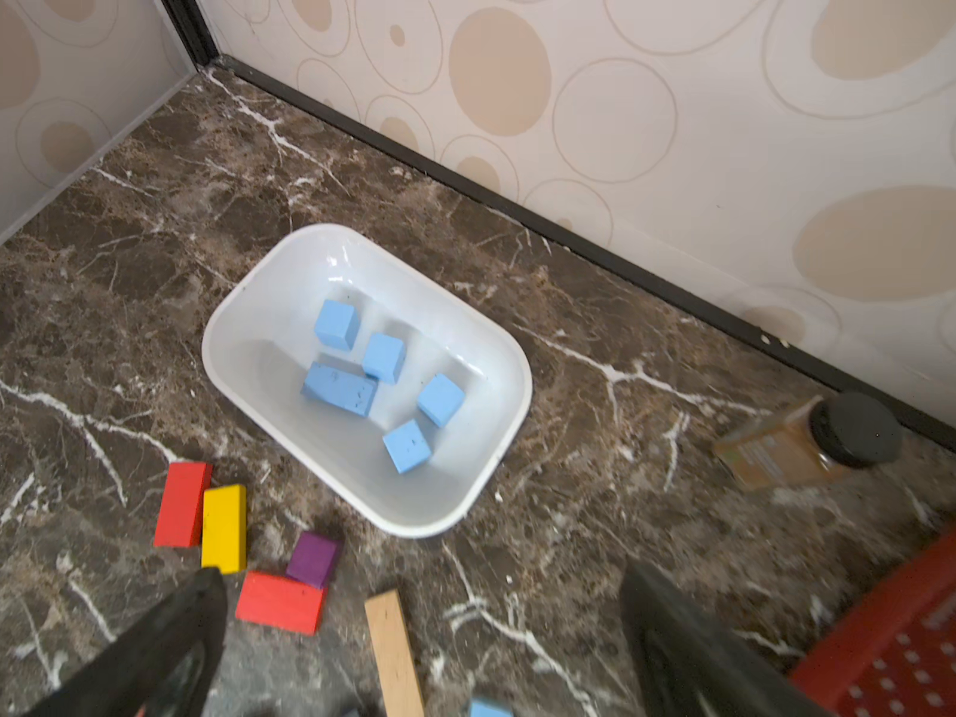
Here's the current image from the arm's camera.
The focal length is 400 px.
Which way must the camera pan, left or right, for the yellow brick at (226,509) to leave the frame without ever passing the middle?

right

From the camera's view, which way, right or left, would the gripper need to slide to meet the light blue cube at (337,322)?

left

